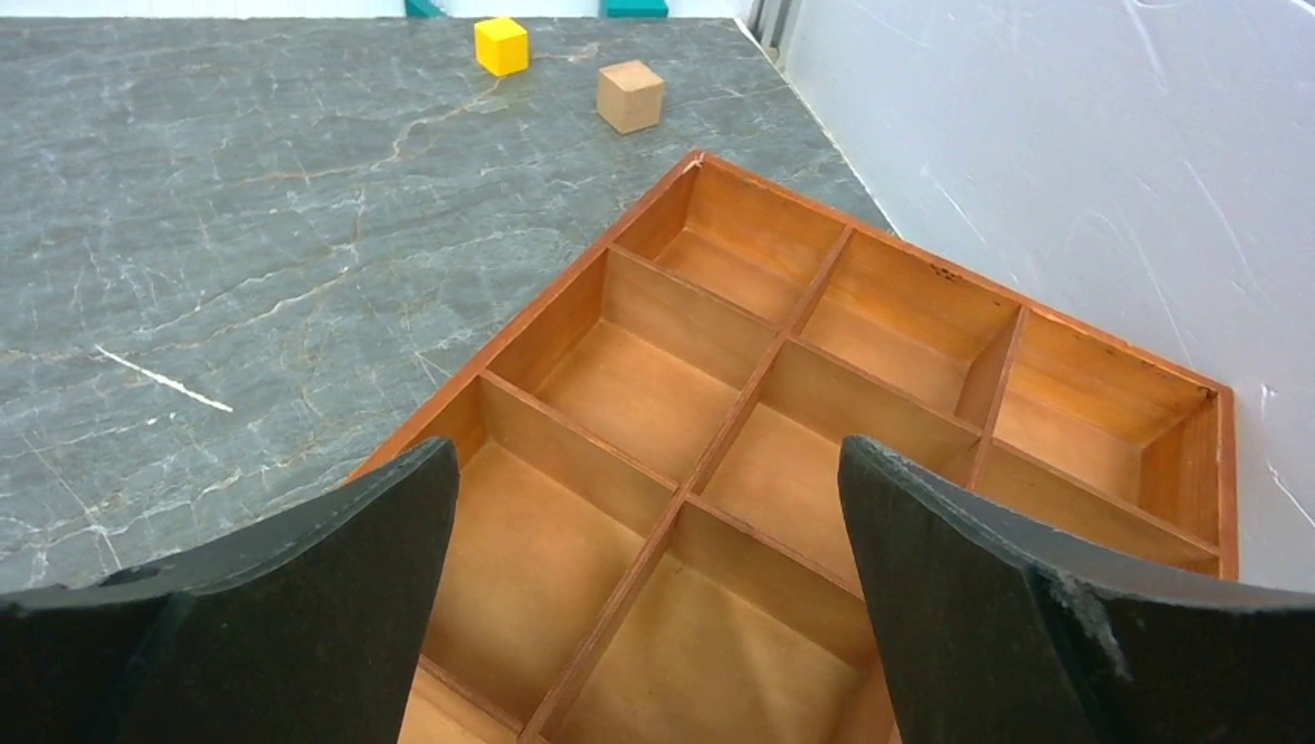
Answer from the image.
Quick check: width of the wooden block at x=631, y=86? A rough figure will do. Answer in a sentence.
The real width of the wooden block at x=631, y=86 is roughly 4 centimetres.
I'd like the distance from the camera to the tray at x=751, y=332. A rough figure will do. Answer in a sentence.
The distance from the camera to the tray at x=751, y=332 comes out to 27 centimetres.
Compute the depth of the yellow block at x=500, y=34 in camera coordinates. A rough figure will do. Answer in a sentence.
The distance from the camera to the yellow block at x=500, y=34 is 43 centimetres.
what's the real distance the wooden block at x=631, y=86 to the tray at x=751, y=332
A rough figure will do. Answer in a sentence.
The distance from the wooden block at x=631, y=86 to the tray at x=751, y=332 is 21 centimetres.
